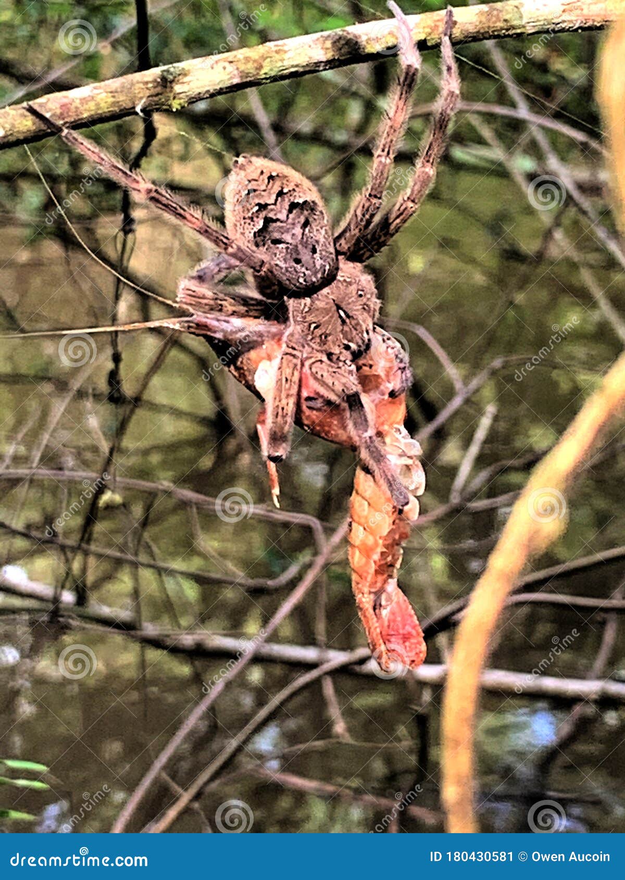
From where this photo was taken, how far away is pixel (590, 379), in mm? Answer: 112 mm
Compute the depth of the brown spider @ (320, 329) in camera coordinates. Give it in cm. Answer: 9.6 cm
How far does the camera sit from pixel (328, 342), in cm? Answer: 9.6 cm
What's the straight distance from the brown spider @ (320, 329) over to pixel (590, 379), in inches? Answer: 1.0 in
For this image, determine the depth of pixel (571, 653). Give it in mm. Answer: 111 mm
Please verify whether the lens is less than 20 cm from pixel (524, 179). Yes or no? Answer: yes
